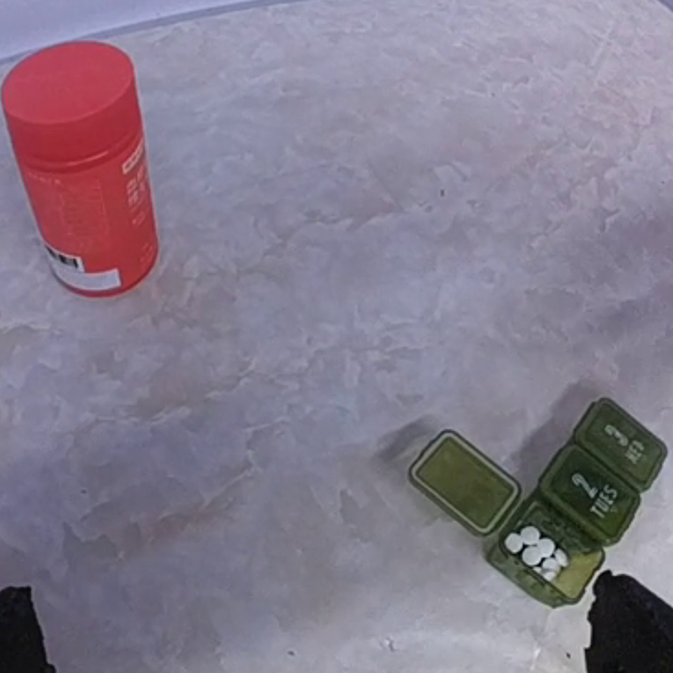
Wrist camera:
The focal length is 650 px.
> If the robot turns its camera a little to the left, does the orange-red bottle located at [68, 98] move toward the middle of the view?
yes
> Splitting the image down the middle and listing items per half, on which half's list, right or left, does the orange-red bottle located at [68, 98] not appear?
right
